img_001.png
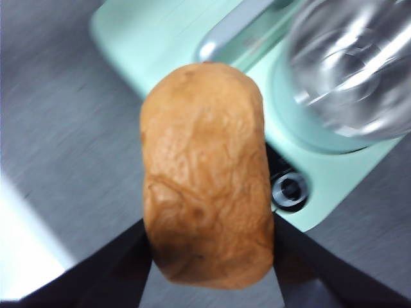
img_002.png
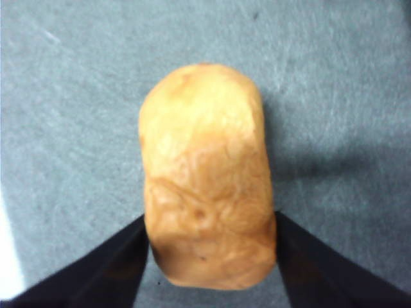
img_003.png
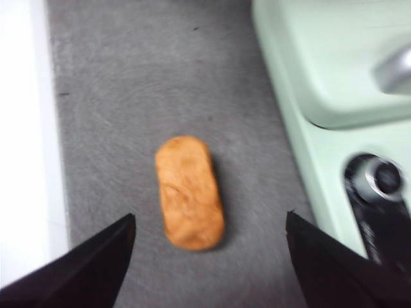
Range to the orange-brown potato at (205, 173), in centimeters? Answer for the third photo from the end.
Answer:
9.5 cm.
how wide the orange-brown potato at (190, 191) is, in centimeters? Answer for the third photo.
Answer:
4.7 cm.
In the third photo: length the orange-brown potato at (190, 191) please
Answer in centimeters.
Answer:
9.5 cm.
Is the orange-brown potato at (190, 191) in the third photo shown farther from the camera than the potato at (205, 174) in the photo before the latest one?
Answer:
Yes.
